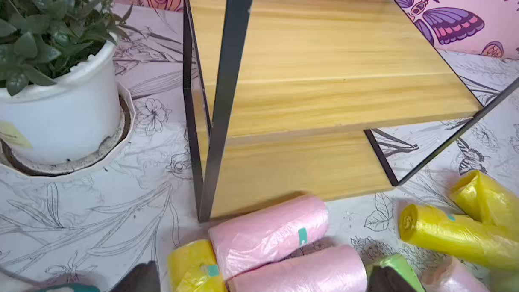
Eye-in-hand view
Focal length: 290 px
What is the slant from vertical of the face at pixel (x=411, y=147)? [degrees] 90 degrees
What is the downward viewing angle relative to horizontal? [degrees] 55 degrees
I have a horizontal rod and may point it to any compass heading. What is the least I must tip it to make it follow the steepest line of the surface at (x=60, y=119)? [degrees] 81 degrees
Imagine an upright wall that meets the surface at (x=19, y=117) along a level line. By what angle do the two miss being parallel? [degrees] 7 degrees
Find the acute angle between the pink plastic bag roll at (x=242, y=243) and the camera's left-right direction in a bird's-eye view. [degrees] 21 degrees
